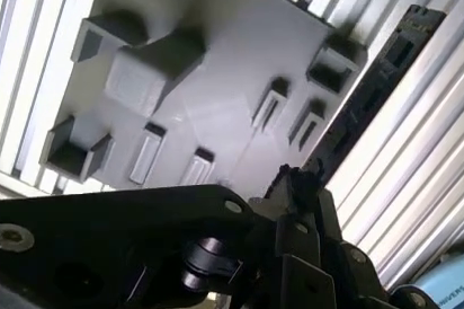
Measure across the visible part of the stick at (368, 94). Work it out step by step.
Physical size ≈ 5.8 cm
Edges: (320, 162), (429, 9)
Size in the image = sqrt((429 - 320)^2 + (162 - 9)^2) = 188 px
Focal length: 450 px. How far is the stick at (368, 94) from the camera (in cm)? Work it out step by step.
Depth = focal length * physical size / size in the image = 450 * 5.8 / 188 = 13.9 cm
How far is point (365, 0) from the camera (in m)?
0.34
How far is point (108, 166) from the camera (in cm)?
40.3
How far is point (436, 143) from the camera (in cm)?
39.8
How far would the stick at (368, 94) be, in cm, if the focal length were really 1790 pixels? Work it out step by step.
Depth = focal length * physical size / size in the image = 1790 * 5.8 / 188 = 55.2 cm
